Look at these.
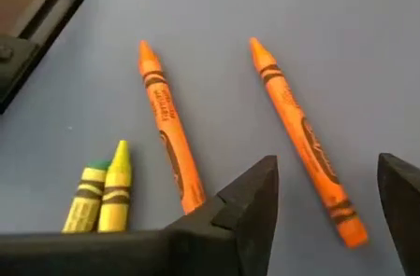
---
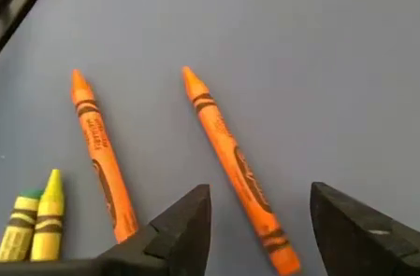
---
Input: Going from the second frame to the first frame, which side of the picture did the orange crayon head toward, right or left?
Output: right
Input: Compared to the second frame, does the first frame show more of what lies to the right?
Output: no
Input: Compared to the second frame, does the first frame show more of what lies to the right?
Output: no
